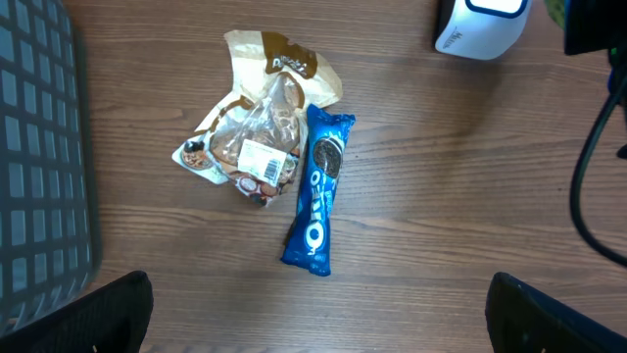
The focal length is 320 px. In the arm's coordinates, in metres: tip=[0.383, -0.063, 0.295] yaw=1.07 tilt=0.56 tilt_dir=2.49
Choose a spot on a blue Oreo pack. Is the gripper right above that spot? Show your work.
Blue Oreo pack: at (308, 249)
Where the gripper would land: (291, 227)
Gap right in the picture: about 0.018 m
Gap up in the picture: about -0.023 m
Picture right, in the arm's axes = (cos(yaw), sin(yaw)) = (cos(1.07), sin(1.07)) = (0.480, 0.877)
Picture up, in the arm's axes = (-sin(yaw), cos(yaw)) = (-0.877, 0.480)
Move = gap right * picture right + gap up * picture up = 0.018 * (0.480, 0.877) + (-0.023) * (-0.877, 0.480) = (0.029, 0.005) m
New position = tip + move = (0.383, -0.063) + (0.029, 0.005) = (0.412, -0.058) m
Length of the move = sqrt(0.029^2 + 0.005^2) = 0.029 m
Lined up (within 0.02 m)? 0.029 >= 0.02, so no
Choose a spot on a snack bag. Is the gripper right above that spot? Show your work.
Snack bag: at (242, 150)
Where the gripper would land: (291, 227)
Gap right in the picture: about -0.056 m
Gap up in the picture: about 0.086 m
Picture right, in the arm's axes = (cos(yaw), sin(yaw)) = (cos(1.07), sin(1.07)) = (0.480, 0.877)
Picture up, in the arm's axes = (-sin(yaw), cos(yaw)) = (-0.877, 0.480)
Move = gap right * picture right + gap up * picture up = -0.056 * (0.480, 0.877) + 0.086 * (-0.877, 0.480) = (-0.102, -0.008) m
New position = tip + move = (0.383, -0.063) + (-0.102, -0.008) = (0.281, -0.071) m
Length of the move = sqrt((-0.102)^2 + (-0.008)^2) = 0.102 m
Lined up (within 0.02 m)? 0.102 >= 0.02, so no
